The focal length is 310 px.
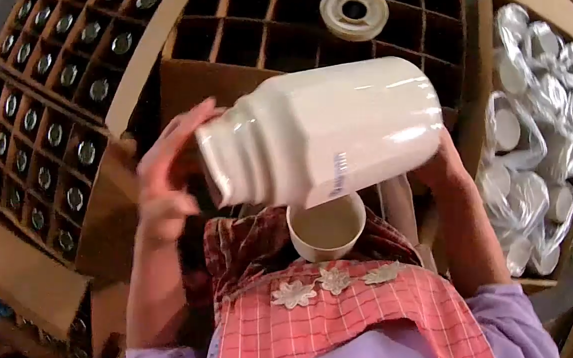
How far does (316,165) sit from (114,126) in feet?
1.465

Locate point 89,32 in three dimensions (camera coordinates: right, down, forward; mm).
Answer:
(-483, -356, 584)

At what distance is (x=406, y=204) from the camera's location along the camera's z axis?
432 mm

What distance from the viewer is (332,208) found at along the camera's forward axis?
419 millimetres

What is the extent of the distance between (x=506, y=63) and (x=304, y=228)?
1.946 ft

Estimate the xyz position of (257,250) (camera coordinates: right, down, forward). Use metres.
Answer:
(-0.040, 0.100, 0.428)

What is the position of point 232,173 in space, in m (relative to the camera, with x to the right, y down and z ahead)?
(-0.044, -0.005, 0.252)

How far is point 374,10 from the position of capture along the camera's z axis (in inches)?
21.51

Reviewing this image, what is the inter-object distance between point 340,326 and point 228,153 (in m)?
0.178

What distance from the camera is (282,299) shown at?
0.896 feet

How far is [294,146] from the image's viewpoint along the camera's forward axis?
0.799ft

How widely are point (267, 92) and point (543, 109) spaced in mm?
668

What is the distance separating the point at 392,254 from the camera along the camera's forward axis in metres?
0.411

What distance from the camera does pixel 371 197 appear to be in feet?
1.346

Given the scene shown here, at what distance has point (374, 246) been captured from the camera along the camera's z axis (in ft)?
1.335

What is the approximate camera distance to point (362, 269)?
12.43 inches
